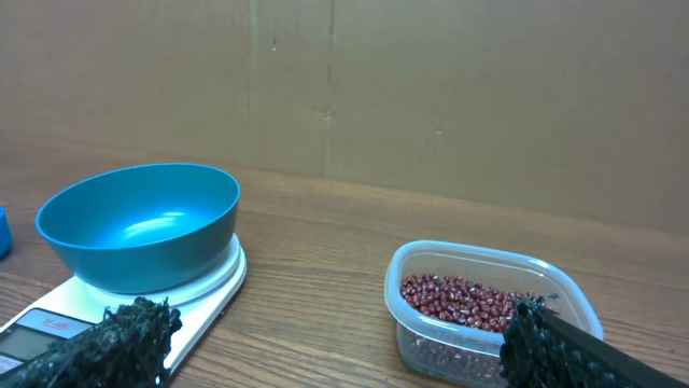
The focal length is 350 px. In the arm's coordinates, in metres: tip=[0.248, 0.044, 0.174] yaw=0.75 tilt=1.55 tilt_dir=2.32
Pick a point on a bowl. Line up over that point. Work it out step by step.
Bowl: pixel (135, 226)
Where the gripper would land: below the picture
Gap right in the picture: about -0.221 m
Gap up in the picture: about 0.255 m
Picture right, in the arm's axes = (cos(yaw), sin(yaw)) = (cos(0.75), sin(0.75)) = (0.732, 0.682)
Picture up, in the arm's axes = (-sin(yaw), cos(yaw)) = (-0.682, 0.732)
Move = gap right * picture right + gap up * picture up = -0.221 * (0.732, 0.682) + 0.255 * (-0.682, 0.732) = (-0.336, 0.036) m
Goal = tip + move = (0.248, 0.044) + (-0.336, 0.036) = (-0.088, 0.080) m
Distance to move = sqrt((-0.336)^2 + 0.036^2) = 0.338 m
Lined up to begin with (within 0.02 m)? 0.338 >= 0.02, so no
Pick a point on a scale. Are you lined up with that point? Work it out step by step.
Scale: pixel (68, 310)
Where the gripper would land: below the picture
Gap right in the picture: about -0.228 m
Gap up in the picture: about 0.153 m
Picture right, in the arm's axes = (cos(yaw), sin(yaw)) = (cos(0.75), sin(0.75)) = (0.732, 0.682)
Picture up, in the arm's axes = (-sin(yaw), cos(yaw)) = (-0.682, 0.732)
Move = gap right * picture right + gap up * picture up = -0.228 * (0.732, 0.682) + 0.153 * (-0.682, 0.732) = (-0.271, -0.044) m
Goal = tip + move = (0.248, 0.044) + (-0.271, -0.044) = (-0.023, 0.000) m
Distance to move = sqrt((-0.271)^2 + (-0.044)^2) = 0.275 m
Lined up (within 0.02 m)? 0.275 >= 0.02, so no
